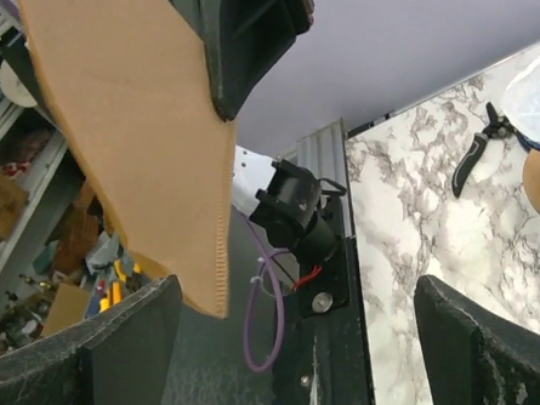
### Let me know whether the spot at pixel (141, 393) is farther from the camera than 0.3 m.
No.

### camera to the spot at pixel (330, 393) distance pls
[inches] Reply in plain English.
The depth of the spot at pixel (330, 393) is 20.3 in.

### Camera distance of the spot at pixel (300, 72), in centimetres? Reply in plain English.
The camera sees the spot at pixel (300, 72) at a depth of 79.5 cm.

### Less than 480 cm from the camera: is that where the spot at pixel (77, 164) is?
Yes.

